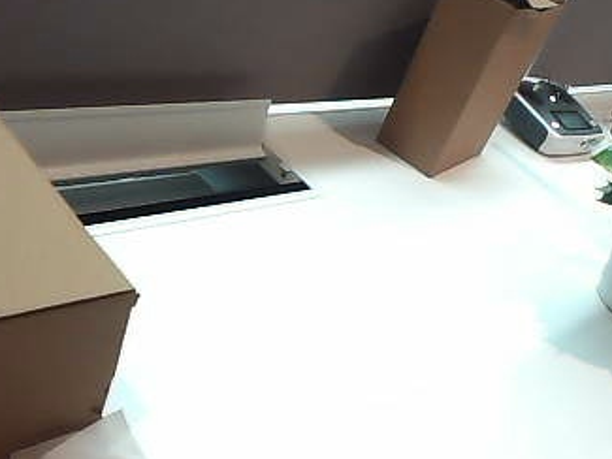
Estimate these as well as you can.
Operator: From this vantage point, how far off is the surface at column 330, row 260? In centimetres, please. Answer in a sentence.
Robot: The surface at column 330, row 260 has a depth from the camera of 87.1 cm.
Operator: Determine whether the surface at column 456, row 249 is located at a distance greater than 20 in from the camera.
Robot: yes
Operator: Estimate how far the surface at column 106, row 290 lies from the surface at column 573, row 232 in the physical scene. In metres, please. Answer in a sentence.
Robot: As the crow flies, the surface at column 573, row 232 to the surface at column 106, row 290 is 0.843 m.
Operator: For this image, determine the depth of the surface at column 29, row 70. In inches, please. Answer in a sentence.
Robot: Seen from the camera, the surface at column 29, row 70 lies at a depth of 31.6 in.
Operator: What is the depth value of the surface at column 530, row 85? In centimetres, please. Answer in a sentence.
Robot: From where the picture was taken, the surface at column 530, row 85 is about 143.0 cm away.
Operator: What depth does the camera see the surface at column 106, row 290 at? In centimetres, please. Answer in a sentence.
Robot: Looking through the camera, the surface at column 106, row 290 is about 44.3 cm away.
